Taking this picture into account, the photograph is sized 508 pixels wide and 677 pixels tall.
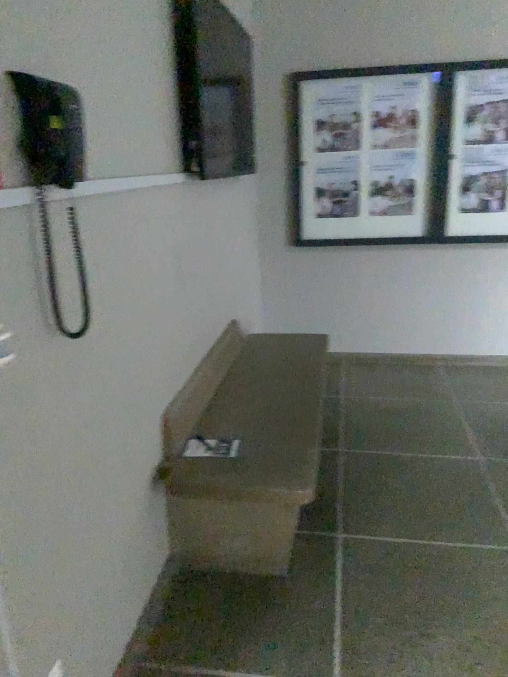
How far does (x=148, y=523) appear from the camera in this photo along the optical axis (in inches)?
75.2

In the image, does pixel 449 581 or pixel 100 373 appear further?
pixel 449 581

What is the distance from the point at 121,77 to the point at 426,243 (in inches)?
109

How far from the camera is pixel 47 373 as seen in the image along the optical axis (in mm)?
1248

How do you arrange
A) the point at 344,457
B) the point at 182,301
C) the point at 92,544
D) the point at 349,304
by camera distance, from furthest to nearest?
the point at 349,304
the point at 344,457
the point at 182,301
the point at 92,544

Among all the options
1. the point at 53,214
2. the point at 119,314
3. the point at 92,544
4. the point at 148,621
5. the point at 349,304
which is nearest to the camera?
the point at 53,214

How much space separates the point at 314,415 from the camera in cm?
233

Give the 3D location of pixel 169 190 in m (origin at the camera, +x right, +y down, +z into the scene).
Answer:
(-0.31, -0.52, 2.10)

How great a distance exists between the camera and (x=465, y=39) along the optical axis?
351 cm

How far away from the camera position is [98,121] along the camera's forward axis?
1479 millimetres

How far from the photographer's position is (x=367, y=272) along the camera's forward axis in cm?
403

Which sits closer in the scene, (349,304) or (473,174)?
(473,174)

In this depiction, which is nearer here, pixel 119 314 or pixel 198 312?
pixel 119 314

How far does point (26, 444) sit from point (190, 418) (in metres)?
1.12

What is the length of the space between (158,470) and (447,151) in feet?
9.46

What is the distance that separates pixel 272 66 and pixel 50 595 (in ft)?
11.3

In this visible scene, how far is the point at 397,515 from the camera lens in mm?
2377

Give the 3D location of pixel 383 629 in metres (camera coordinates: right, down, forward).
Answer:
(0.42, 0.96, 1.81)

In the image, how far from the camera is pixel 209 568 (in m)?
2.08

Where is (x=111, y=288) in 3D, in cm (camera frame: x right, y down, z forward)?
(-40, -12, 159)

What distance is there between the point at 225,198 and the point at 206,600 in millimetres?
2004

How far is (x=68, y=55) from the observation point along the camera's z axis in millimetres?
1318

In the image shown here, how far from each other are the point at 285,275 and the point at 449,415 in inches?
60.0
